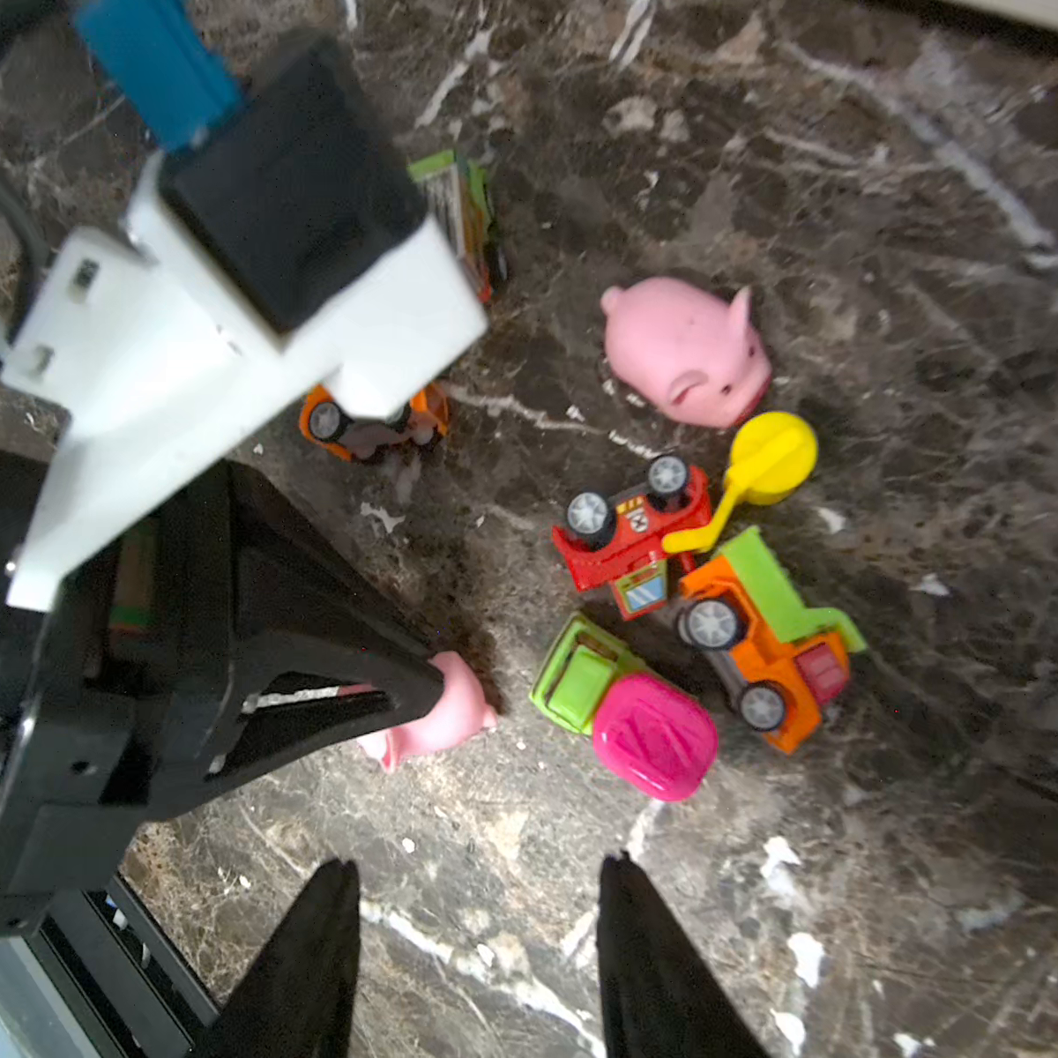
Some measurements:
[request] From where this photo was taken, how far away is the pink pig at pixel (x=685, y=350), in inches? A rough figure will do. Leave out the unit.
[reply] 6
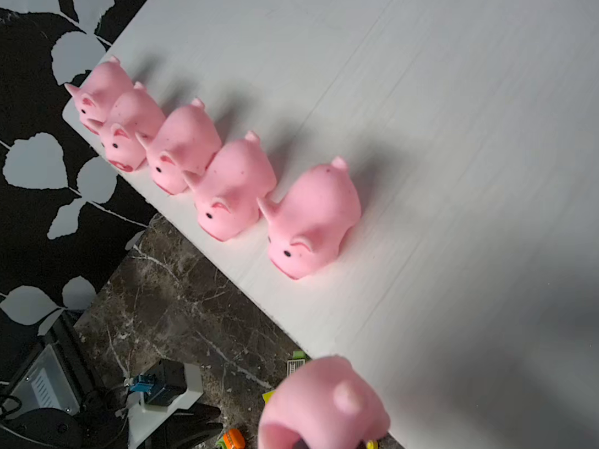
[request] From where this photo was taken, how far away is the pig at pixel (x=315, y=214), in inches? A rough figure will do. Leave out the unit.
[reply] 6
